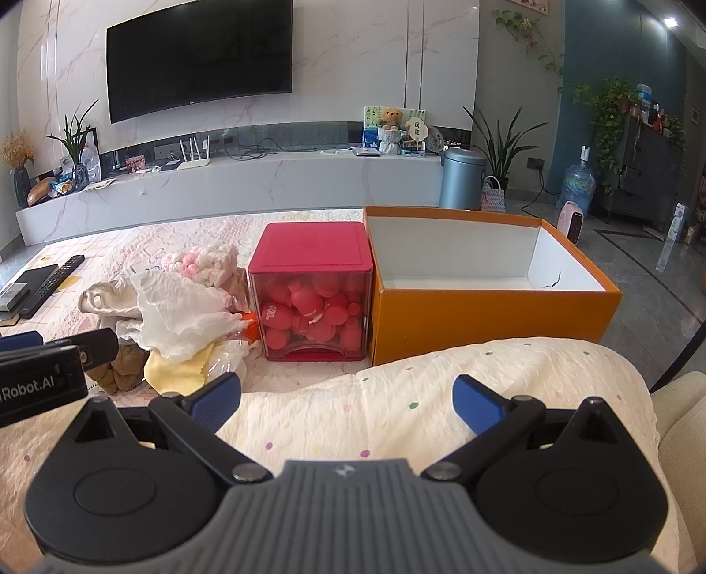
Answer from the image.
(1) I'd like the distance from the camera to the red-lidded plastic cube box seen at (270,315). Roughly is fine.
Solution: about 13 inches
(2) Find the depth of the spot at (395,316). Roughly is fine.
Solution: about 11 inches
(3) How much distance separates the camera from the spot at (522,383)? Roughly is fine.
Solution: about 6 inches
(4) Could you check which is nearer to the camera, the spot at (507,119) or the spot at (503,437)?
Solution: the spot at (503,437)
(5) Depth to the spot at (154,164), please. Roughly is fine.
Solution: about 69 inches
